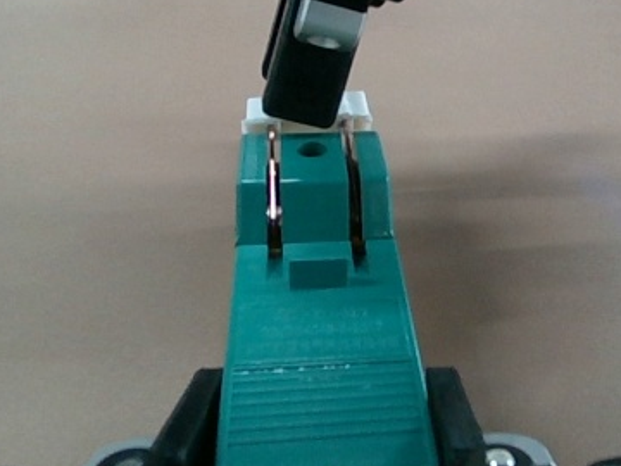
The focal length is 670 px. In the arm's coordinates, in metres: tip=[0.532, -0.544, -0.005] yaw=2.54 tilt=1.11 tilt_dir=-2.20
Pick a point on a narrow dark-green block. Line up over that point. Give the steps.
Narrow dark-green block: at (325, 325)
Going straight down, the gripper lands at: (329, 403)
Gap right in the image ≈ -0.002 m
Gap up in the image ≈ -0.001 m
Image right, in the arm's axes = (cos(yaw), sin(yaw)) = (cos(2.54), sin(2.54)) = (-0.824, 0.566)
Image up, in the arm's axes = (-sin(yaw), cos(yaw)) = (-0.566, -0.824)
Move = gap right × image right + gap up × image up = -0.002 × (-0.824, 0.566) + (-0.001) × (-0.566, -0.824) = (0.002, 0.000) m
New position = tip + move = (0.532, -0.544) + (0.002, 0.000) = (0.534, -0.544) m
Distance to move = √(0.002² + 0.000²) = 0.002 m
Already lined up (within 0.02 m)? 0.002 < 0.02, so yes
